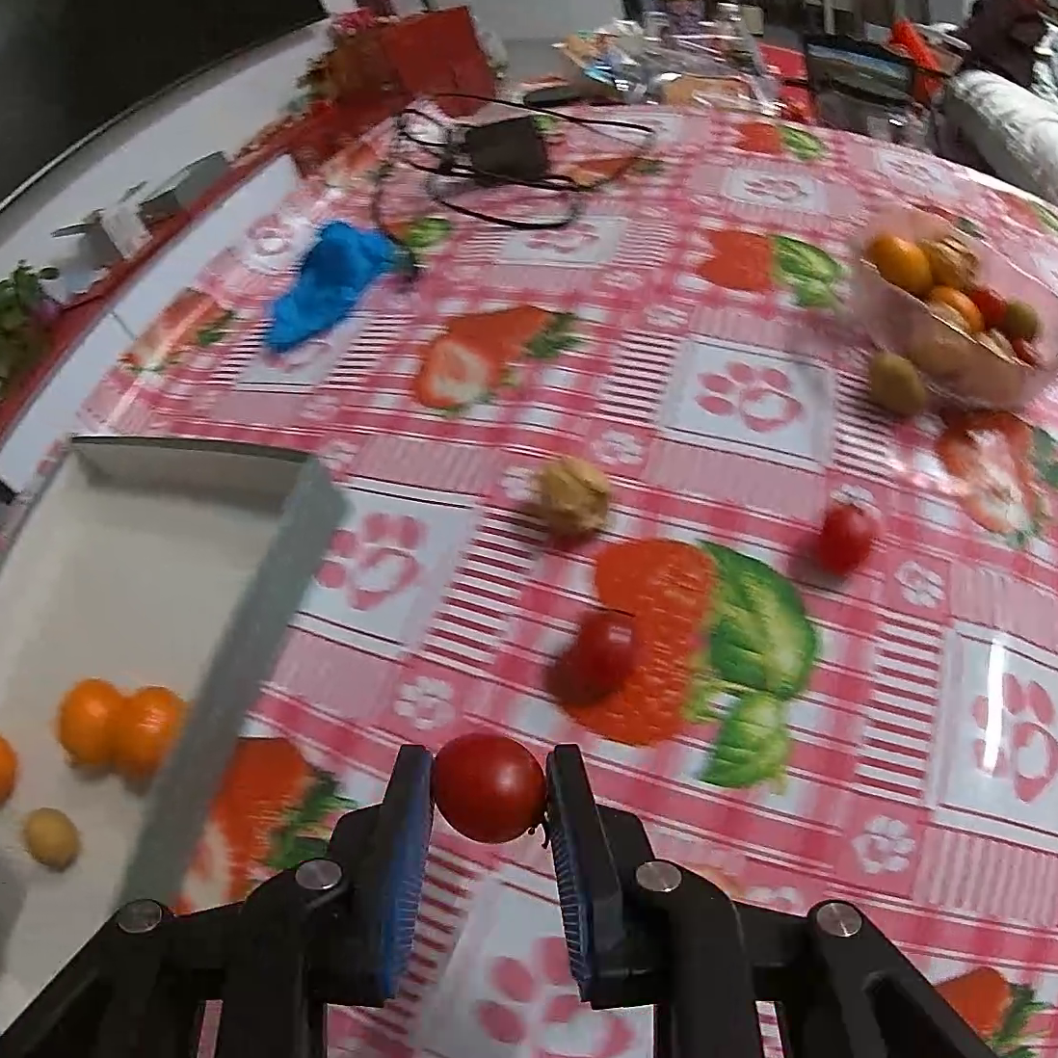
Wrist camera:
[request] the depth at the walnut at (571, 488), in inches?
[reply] 7.7 in
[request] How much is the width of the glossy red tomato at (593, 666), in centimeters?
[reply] 2.0 cm
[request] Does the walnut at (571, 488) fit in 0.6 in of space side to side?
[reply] no
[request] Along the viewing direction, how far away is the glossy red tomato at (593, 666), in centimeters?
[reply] 17.6 cm
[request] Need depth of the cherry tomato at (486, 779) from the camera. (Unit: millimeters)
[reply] 108 mm
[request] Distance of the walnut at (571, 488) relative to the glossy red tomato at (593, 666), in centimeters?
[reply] 6.2 cm
